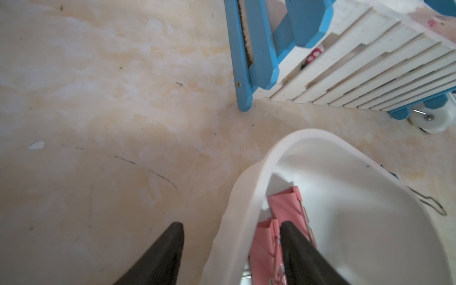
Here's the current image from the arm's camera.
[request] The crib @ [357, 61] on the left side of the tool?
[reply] No
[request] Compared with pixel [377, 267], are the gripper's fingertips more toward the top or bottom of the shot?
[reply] Top
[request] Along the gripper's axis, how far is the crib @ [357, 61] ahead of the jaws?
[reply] 3.4 inches
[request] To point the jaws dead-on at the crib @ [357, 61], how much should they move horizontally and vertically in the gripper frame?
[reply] Right 4.3 inches, up 3.3 inches
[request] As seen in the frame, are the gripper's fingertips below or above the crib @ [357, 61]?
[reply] Below
